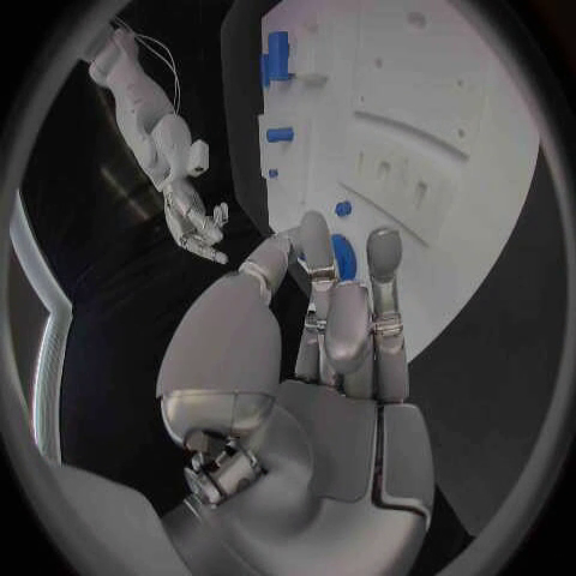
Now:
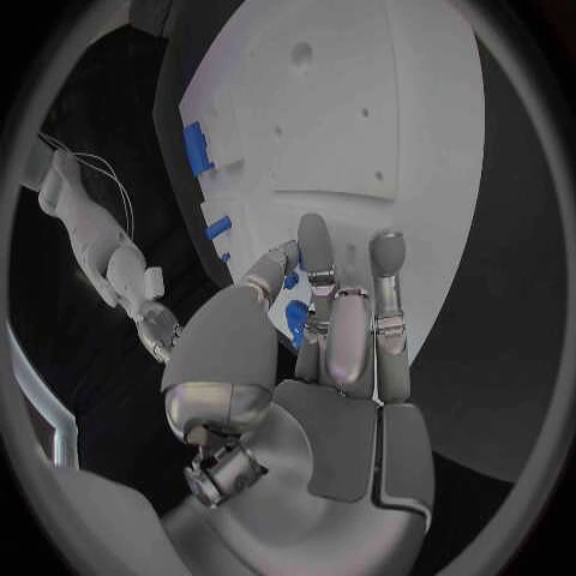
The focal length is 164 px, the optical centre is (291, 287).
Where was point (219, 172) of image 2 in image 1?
[294, 84]
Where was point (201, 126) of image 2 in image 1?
[288, 37]
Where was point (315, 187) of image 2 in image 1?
[401, 121]
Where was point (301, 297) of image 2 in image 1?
[348, 229]
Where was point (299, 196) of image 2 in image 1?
[381, 125]
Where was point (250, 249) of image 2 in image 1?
[306, 167]
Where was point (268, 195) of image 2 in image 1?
[346, 116]
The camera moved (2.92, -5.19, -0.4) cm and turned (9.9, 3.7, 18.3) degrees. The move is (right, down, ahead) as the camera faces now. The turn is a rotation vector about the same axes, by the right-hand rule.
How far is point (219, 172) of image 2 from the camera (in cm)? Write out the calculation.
In image 1: (294, 84)
Lens distortion: too large to triangulate
Estimated depth ≈ 20.4 cm
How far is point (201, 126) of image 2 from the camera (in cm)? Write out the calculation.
In image 1: (288, 37)
Lens distortion: too large to triangulate
Estimated depth ≈ 16.0 cm
